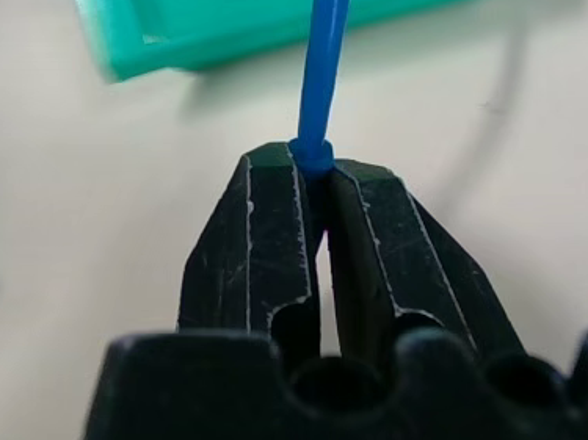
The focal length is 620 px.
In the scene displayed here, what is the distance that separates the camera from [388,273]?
7.3 centimetres

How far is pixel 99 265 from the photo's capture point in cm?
16.3

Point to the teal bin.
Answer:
(289, 18)

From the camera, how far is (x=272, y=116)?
0.595 feet

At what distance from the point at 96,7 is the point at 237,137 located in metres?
0.053

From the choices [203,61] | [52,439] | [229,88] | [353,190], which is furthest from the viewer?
[229,88]

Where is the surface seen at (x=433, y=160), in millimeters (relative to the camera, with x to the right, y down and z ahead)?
(36, -16, 163)

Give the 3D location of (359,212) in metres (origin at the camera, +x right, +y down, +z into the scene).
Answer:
(0.009, -0.001, 0.083)

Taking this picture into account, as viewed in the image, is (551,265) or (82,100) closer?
(551,265)

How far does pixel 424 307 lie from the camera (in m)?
0.069

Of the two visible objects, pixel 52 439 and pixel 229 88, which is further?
pixel 229 88

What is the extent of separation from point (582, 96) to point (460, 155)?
3.8 centimetres

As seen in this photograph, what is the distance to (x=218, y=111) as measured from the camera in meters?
0.186

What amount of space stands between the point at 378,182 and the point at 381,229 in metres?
0.015

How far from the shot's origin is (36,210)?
177mm

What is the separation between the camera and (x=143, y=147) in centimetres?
18.3

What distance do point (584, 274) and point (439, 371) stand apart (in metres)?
0.091

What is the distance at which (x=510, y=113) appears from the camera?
168mm
